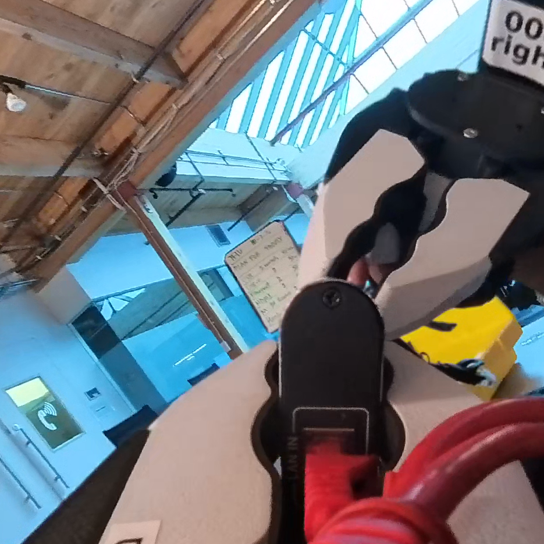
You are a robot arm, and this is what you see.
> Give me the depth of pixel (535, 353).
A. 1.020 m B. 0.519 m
B
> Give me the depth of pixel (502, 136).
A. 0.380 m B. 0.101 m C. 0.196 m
C
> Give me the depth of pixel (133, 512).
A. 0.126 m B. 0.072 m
B
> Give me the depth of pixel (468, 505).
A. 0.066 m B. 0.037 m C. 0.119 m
A
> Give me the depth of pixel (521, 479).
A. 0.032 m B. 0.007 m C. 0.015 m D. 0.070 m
D
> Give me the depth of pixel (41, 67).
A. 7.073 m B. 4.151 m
B
